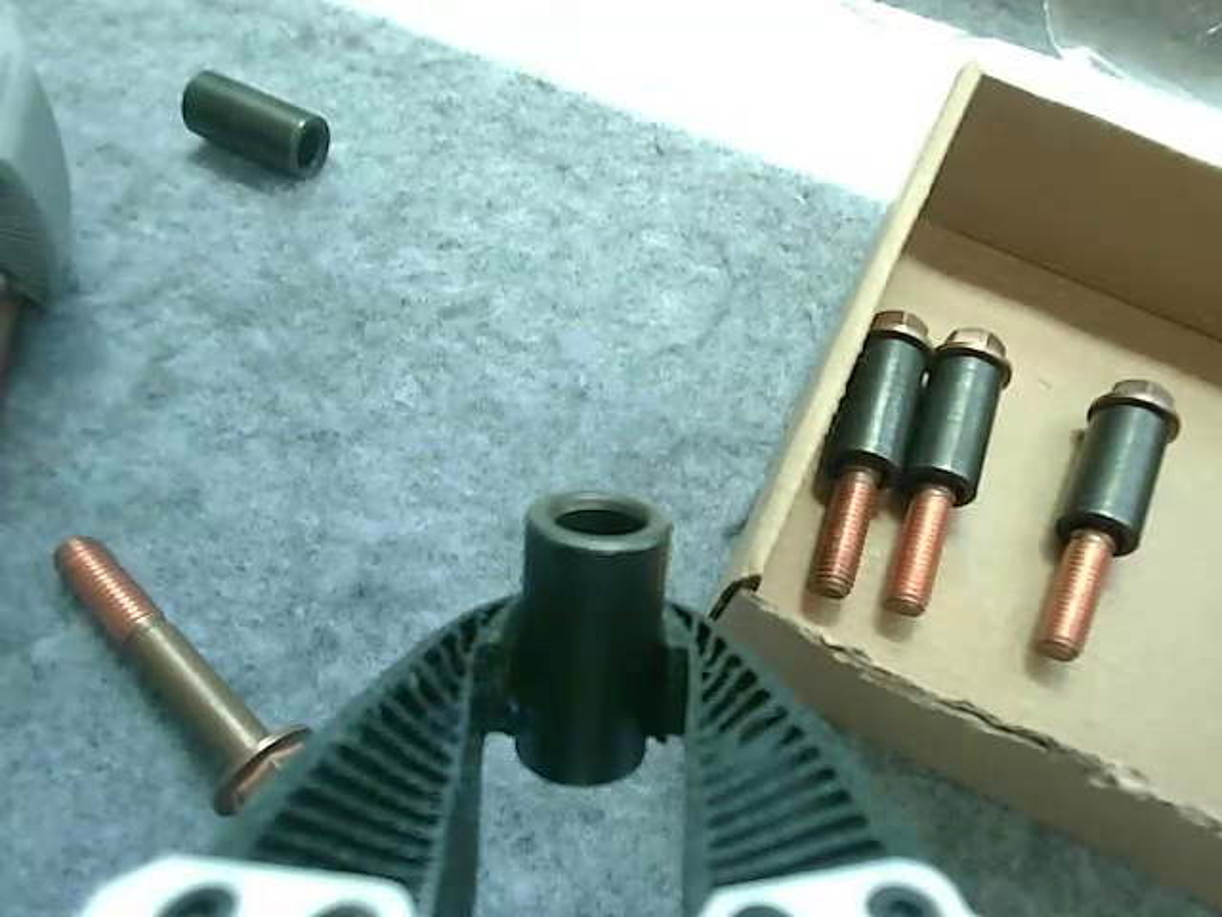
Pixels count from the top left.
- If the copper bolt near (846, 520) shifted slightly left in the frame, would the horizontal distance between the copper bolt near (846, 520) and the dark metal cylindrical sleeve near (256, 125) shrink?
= yes
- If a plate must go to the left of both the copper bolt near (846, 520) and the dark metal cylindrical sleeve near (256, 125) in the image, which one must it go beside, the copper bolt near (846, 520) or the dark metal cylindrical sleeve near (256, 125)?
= the dark metal cylindrical sleeve
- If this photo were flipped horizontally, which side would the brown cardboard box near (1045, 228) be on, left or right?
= left
